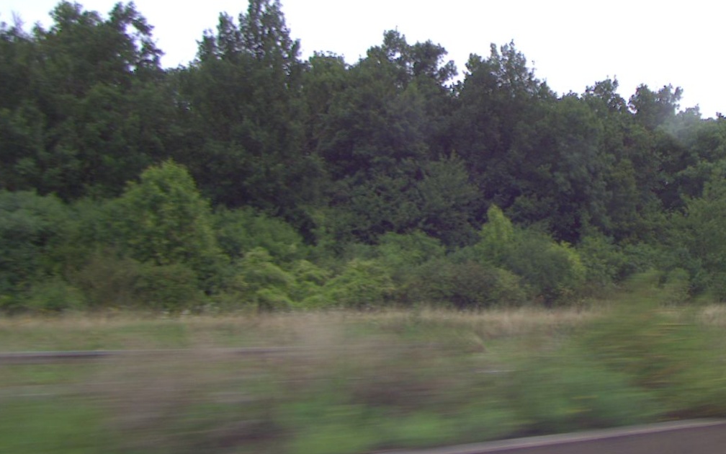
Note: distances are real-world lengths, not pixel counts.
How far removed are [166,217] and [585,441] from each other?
2928cm

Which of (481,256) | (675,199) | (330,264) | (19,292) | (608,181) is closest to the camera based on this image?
(19,292)

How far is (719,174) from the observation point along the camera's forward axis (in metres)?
47.3

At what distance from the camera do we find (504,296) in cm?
3521

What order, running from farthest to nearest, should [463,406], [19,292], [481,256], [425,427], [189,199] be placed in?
1. [481,256]
2. [189,199]
3. [19,292]
4. [463,406]
5. [425,427]

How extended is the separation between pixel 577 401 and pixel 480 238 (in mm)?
35576

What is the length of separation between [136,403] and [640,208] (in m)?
55.0

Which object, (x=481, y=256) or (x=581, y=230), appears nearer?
(x=481, y=256)

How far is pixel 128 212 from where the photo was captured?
3122 cm

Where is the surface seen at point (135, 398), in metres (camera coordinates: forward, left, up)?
(3.14, 0.96, -0.71)

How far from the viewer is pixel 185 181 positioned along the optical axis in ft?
108

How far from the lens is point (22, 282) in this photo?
29636 mm

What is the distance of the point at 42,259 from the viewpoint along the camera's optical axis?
99.4 feet

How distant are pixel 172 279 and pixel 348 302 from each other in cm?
725

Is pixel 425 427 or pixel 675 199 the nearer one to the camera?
pixel 425 427

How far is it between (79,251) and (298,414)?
3054cm

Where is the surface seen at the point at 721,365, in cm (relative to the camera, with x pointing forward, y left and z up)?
(396, -214, -78)

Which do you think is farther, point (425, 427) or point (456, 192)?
point (456, 192)

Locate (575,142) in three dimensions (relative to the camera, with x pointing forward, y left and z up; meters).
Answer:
(49.25, -15.07, 5.81)

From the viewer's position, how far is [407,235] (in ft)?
125

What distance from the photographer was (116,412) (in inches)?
119

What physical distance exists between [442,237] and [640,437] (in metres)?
41.3

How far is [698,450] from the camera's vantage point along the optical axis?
3.58 meters
